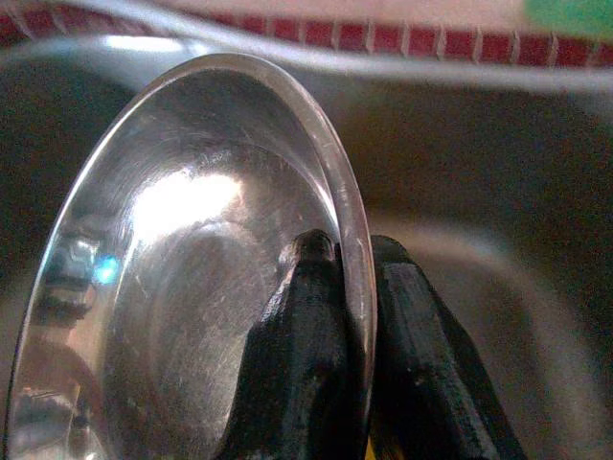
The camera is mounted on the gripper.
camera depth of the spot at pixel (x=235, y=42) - 21.3 cm.
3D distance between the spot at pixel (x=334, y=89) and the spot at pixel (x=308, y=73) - 1.7 cm.
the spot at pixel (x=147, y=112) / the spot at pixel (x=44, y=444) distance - 13.4 cm.
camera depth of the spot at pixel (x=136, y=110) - 15.0 cm.
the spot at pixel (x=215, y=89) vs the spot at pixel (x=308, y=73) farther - The spot at pixel (x=308, y=73).
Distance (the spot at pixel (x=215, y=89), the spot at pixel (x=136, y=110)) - 4.5 cm.
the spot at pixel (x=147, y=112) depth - 15.0 cm.
